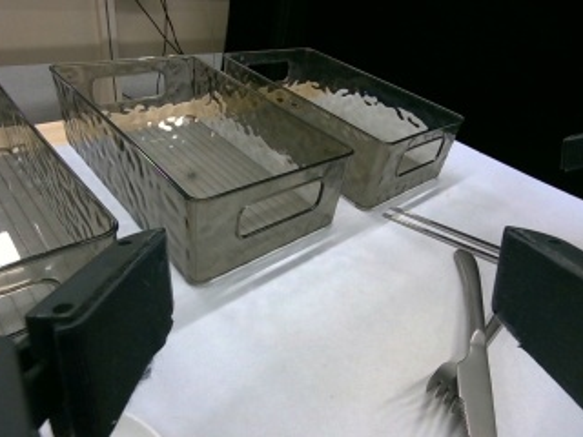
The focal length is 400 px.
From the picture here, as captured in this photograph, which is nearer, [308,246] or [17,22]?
[308,246]

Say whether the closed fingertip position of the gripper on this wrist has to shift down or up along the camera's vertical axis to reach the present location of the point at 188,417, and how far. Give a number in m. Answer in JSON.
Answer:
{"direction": "down", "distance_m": 0.099}

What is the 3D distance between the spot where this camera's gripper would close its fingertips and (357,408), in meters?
0.157

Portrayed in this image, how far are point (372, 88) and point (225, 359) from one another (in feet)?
1.329

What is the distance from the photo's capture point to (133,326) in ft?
0.263

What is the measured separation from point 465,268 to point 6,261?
0.353 m

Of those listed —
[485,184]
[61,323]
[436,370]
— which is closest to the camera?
[61,323]

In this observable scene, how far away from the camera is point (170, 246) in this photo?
28.9 centimetres

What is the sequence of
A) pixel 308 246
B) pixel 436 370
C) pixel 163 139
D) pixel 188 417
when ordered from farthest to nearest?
pixel 163 139
pixel 308 246
pixel 436 370
pixel 188 417

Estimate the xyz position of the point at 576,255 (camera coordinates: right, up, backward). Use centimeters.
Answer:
(5.7, -0.8, -7.7)

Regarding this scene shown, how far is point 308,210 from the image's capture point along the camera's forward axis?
328mm

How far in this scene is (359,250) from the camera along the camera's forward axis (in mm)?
346

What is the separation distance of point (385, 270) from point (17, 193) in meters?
0.313

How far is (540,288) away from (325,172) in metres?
0.236

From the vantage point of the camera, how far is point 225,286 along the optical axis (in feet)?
0.947

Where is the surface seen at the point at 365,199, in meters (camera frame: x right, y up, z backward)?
(0.073, 0.019, -0.390)

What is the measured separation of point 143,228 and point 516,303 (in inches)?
11.35

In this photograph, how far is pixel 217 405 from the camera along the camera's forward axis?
21.9 cm

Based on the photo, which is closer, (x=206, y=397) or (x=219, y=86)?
(x=206, y=397)

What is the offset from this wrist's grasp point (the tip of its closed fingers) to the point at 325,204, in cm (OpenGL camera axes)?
(1.6, 1.9, -22.6)

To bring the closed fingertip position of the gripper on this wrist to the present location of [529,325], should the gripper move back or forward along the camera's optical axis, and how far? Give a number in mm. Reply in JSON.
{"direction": "back", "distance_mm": 29}

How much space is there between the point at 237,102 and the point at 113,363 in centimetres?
38.9

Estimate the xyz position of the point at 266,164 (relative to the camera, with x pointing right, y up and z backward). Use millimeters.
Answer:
(-26, 57, -421)

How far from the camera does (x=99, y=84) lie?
16.41 inches

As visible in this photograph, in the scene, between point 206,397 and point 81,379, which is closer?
point 81,379

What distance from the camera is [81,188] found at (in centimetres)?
23.5

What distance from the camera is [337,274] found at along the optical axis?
1.042 feet
